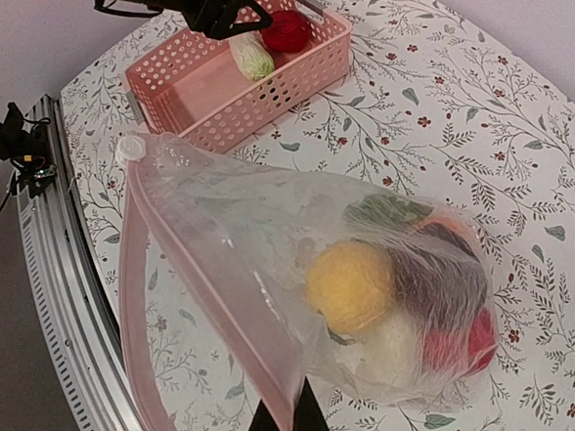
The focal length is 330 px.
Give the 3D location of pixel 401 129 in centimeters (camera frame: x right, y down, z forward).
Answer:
(14.3, -10.8, 39.3)

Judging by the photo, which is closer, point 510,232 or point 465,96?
point 510,232

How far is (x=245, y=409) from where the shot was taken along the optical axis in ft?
1.034

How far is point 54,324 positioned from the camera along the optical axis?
1.319 feet

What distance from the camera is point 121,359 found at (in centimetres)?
36.3

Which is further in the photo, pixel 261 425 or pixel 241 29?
pixel 241 29

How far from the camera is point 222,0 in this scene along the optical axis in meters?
0.302

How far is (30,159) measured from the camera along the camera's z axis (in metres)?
0.490

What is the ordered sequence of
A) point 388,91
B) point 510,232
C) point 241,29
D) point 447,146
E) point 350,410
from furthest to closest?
point 388,91
point 447,146
point 241,29
point 510,232
point 350,410

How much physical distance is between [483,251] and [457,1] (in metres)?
0.433

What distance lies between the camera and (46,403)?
0.360 m

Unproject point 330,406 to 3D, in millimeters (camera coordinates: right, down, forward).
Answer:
(44, 194, 301)

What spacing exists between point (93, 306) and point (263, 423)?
17.06 inches

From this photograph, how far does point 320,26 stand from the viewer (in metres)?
0.421

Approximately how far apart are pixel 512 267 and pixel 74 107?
0.798 meters

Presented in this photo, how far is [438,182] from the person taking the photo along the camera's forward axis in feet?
1.176

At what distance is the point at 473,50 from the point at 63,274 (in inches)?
28.43

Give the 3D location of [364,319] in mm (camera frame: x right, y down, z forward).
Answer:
(62, 83, 255)

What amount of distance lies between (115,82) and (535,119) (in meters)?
0.724

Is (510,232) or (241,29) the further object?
(241,29)

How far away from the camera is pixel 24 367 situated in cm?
38.8

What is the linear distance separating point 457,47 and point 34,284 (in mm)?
778

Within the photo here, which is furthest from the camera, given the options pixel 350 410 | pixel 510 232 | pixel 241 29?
pixel 241 29
